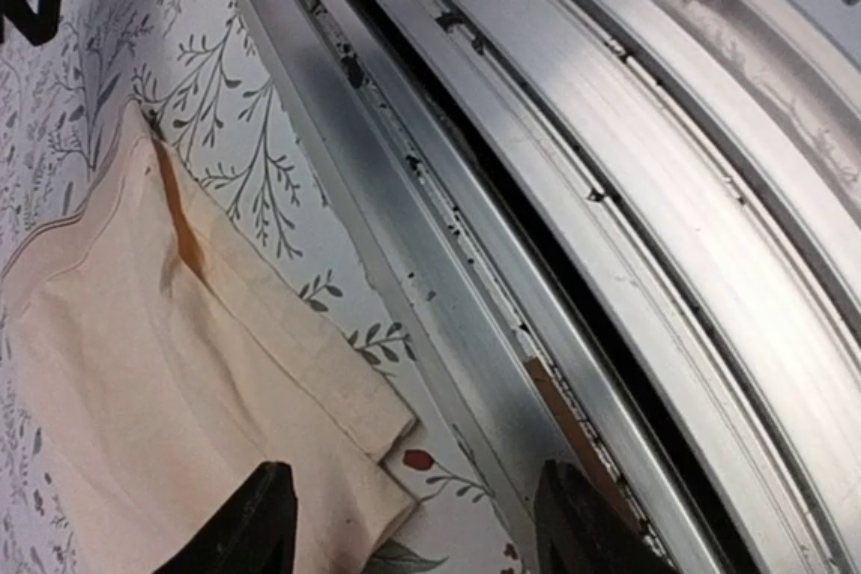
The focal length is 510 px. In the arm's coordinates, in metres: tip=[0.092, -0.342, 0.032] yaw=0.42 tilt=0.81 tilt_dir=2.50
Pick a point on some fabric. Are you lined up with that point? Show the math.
Fabric: pixel (176, 370)
Where the gripper would land if lowered straight down: (467, 463)
Error right in the picture ≈ -0.116 m
Error up in the picture ≈ 0.018 m
Picture right, in the arm's axes = (cos(yaw), sin(yaw)) = (cos(0.42), sin(0.42)) = (0.913, 0.408)
Picture up, in the arm's axes = (-sin(yaw), cos(yaw)) = (-0.408, 0.913)
Move = error right × picture right + error up × picture up = -0.116 × (0.913, 0.408) + 0.018 × (-0.408, 0.913) = (-0.113, -0.031) m
New position = tip + move = (0.092, -0.342) + (-0.113, -0.031) = (-0.021, -0.373) m
Length of the move = √((-0.113)² + (-0.031)²) = 0.117 m
Lined up (within 0.02 m)? 0.117 ≥ 0.02, so no
